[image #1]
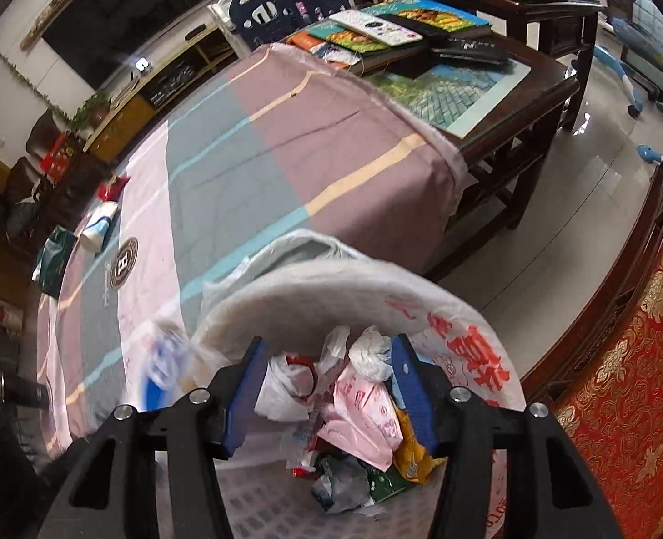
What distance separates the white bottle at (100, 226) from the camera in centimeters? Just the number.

36.8

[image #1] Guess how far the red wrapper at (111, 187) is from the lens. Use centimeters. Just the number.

41.1

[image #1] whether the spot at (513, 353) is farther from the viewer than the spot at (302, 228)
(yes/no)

yes

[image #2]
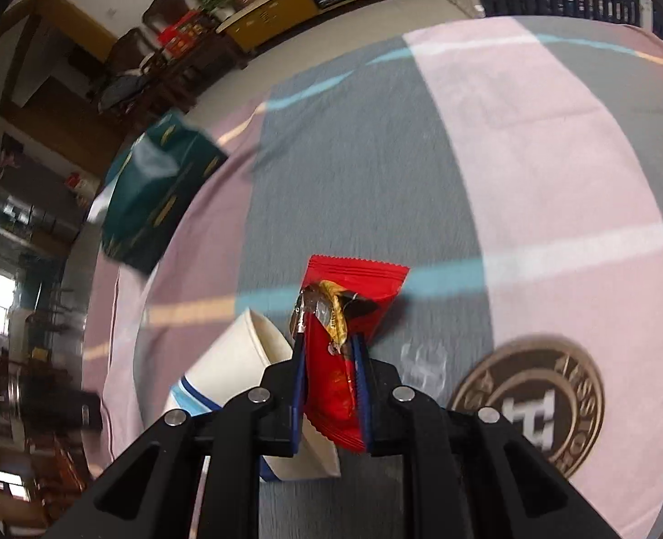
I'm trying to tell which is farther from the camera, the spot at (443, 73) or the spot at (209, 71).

spot at (209, 71)

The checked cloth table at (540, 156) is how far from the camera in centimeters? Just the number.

12.1

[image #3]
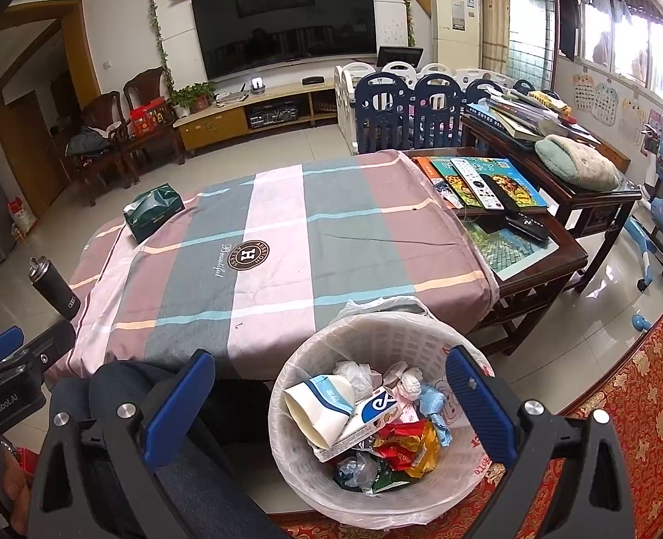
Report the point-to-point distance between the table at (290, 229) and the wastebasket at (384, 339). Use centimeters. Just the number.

28.8

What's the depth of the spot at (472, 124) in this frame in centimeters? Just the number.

76.6

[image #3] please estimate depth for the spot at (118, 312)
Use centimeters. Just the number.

44.0

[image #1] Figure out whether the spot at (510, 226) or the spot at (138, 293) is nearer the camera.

spot at (138, 293)

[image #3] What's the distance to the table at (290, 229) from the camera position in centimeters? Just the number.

55.3

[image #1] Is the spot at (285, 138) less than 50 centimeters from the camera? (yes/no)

yes

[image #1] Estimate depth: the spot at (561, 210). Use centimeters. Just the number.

57.7

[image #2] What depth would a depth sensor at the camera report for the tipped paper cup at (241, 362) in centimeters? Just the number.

11.7

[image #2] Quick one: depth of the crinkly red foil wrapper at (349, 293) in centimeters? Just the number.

11.3

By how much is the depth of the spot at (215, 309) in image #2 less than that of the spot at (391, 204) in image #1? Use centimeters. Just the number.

3.0

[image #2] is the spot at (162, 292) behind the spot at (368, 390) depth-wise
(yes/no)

yes

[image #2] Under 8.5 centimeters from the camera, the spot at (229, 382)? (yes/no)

no

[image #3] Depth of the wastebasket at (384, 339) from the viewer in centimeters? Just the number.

39.7

